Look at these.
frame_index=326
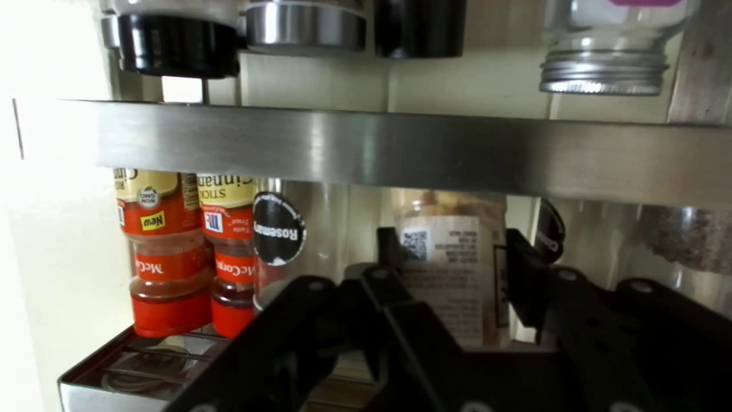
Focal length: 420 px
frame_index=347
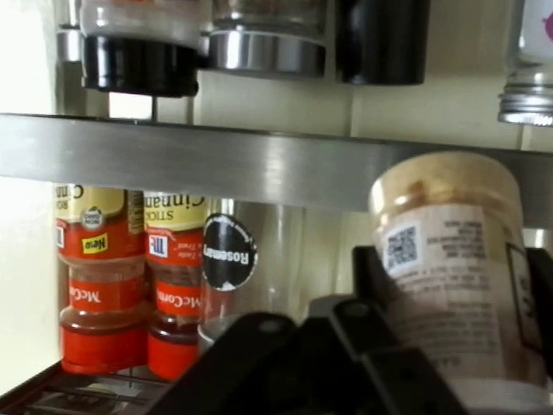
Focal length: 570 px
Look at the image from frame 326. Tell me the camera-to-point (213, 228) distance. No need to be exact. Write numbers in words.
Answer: two hundred four millimetres
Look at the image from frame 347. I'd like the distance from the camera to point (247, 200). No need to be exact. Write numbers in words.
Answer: two hundred twelve millimetres
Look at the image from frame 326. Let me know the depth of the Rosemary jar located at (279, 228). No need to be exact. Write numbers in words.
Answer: one hundred seventy-two millimetres
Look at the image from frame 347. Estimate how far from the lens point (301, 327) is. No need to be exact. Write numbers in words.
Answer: one hundred twenty-six millimetres
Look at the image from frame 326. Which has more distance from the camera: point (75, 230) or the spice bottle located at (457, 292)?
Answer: point (75, 230)
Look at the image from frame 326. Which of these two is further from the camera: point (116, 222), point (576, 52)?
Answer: point (116, 222)
